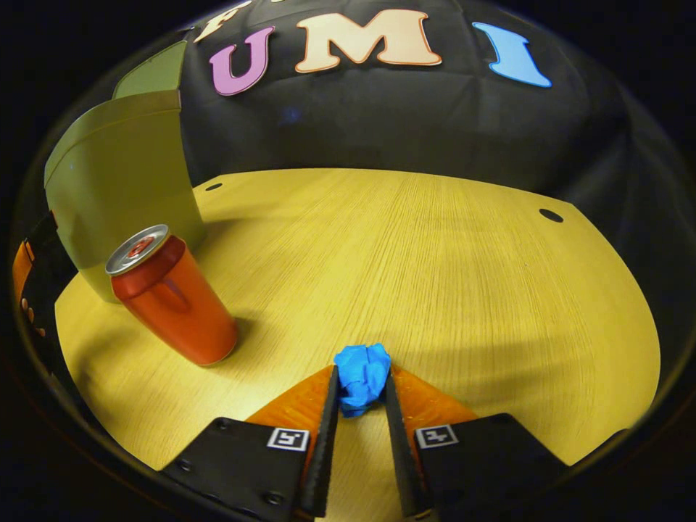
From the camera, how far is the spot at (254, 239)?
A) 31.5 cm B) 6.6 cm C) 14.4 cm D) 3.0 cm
A)

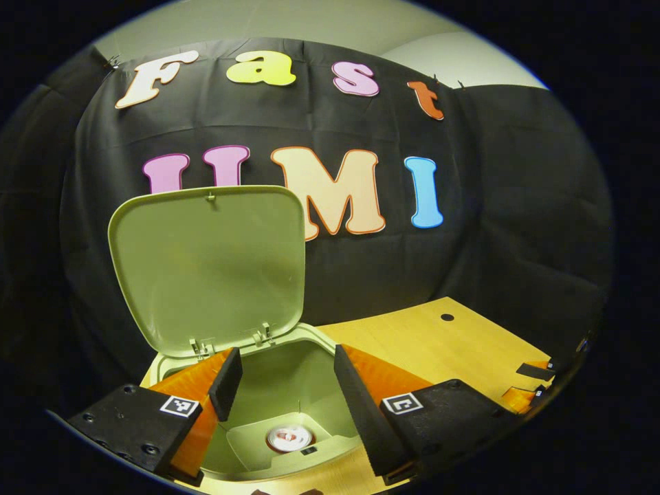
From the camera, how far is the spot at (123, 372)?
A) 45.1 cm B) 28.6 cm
A)

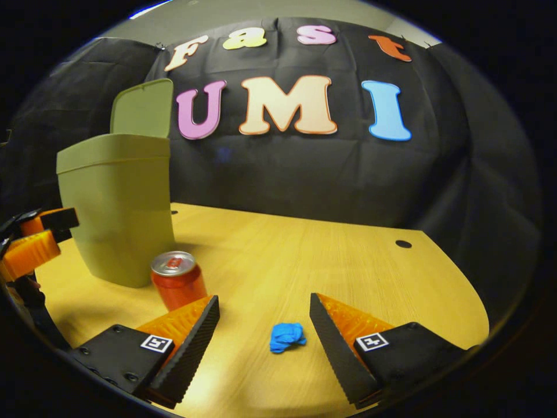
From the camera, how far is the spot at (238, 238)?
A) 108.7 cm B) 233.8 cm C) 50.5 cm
C)

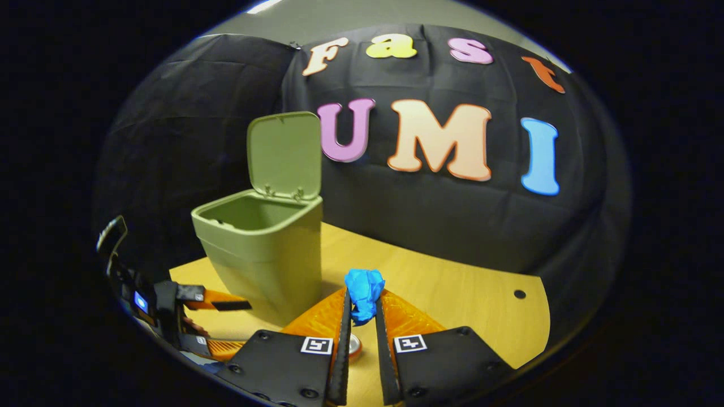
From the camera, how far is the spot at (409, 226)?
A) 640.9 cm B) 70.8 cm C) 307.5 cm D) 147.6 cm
B)

